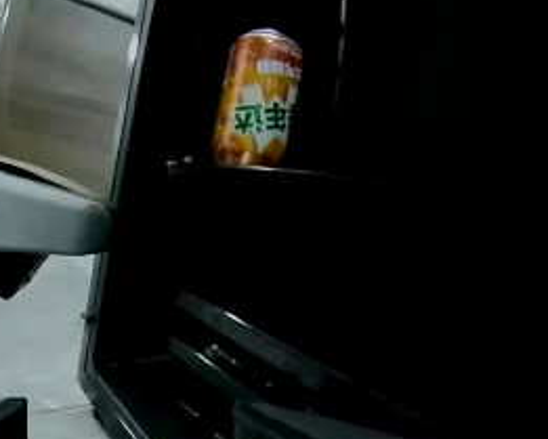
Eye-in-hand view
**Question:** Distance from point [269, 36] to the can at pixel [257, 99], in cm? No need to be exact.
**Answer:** 5 centimetres.

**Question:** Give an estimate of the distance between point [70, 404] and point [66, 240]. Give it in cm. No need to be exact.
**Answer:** 26 centimetres.

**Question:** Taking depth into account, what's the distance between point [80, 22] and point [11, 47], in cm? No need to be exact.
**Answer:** 20 centimetres.

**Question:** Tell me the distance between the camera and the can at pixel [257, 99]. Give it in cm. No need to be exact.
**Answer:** 24 centimetres.

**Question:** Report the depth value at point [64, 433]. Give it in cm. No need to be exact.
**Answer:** 21 centimetres.

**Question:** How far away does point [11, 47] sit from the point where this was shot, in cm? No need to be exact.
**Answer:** 55 centimetres.

